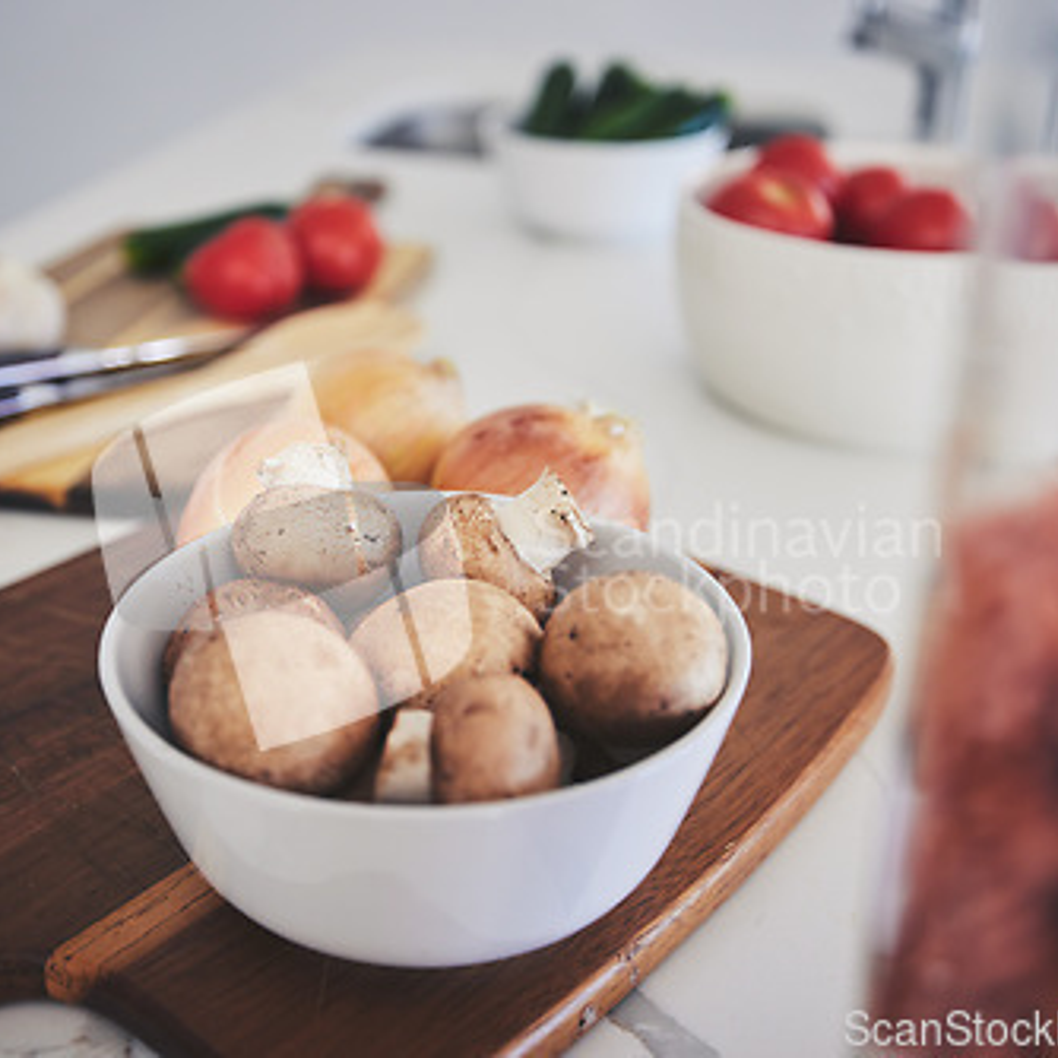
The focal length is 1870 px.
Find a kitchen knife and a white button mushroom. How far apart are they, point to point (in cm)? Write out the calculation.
Kitchen knife: at (14, 372), depth ≈ 82.5 cm
White button mushroom: at (277, 701), depth ≈ 46.1 cm
Offset across the image ≈ 19.1 cm
Depth offset = 82.5 − 46.1 = 36.4 cm
Distance = √(offset across the image² + depth offset²) = √(19.1² + 36.4²) = 41.1 cm
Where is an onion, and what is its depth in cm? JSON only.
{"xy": [552, 448], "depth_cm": 60.8}
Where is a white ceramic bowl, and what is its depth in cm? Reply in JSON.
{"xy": [410, 847], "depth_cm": 44.8}
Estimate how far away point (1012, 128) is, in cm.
40.3
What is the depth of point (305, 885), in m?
0.47
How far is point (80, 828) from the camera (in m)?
0.56
